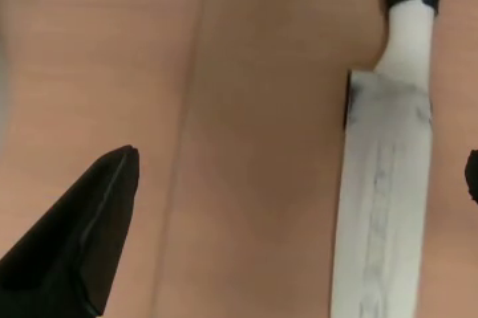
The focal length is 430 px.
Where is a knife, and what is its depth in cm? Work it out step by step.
Pixel: (383, 239)
Edge pixels: (343, 162), (429, 170)
Size in pixels = sqrt((429 - 343)**2 + (170 - 162)**2) = 86 px
True size ~ 4.5 cm
Depth = focal length * true size / size in pixels = 430 * 4.5 / 86 = 22.5 cm
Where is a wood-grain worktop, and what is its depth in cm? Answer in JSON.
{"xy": [251, 66], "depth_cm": 25.3}
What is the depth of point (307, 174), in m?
0.238
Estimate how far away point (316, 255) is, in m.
0.229
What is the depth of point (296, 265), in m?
0.228
